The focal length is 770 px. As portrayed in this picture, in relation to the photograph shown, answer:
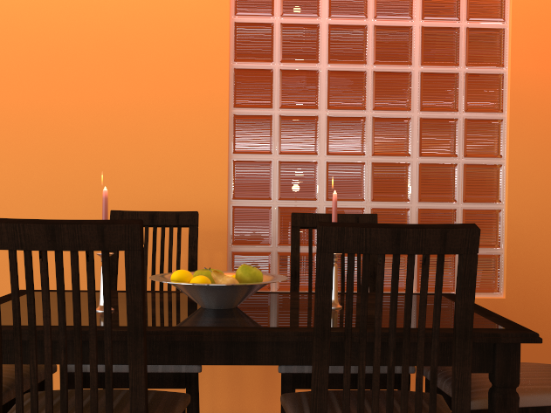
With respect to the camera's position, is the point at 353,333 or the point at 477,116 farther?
the point at 477,116

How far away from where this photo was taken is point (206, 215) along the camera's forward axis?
9.75 ft

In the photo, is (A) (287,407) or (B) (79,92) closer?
(A) (287,407)

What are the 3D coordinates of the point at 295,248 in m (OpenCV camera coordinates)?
(0.06, 0.13, 2.47)

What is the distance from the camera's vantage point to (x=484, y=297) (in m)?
3.01

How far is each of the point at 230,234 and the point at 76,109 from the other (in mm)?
749

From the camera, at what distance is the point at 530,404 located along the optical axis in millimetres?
1736

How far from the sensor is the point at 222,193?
2973mm

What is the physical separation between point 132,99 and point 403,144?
106cm

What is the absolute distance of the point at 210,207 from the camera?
2.97 metres

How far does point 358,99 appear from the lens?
3000 millimetres

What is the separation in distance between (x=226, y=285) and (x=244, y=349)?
22 cm

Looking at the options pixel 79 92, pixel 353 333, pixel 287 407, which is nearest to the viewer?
pixel 353 333

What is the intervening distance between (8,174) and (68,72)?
1.47 ft

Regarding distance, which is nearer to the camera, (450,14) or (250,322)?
(250,322)

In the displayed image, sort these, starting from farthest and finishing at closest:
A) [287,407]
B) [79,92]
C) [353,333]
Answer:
[79,92]
[287,407]
[353,333]

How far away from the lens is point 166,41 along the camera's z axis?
2.97 metres

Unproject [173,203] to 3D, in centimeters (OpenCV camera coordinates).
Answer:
(-39, -1, 297)

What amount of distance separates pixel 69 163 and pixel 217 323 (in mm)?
1541

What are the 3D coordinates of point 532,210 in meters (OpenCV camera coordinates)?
(1.00, 0.02, 3.00)

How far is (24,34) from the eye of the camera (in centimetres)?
296

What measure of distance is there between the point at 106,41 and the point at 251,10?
0.56 meters

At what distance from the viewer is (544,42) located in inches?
118
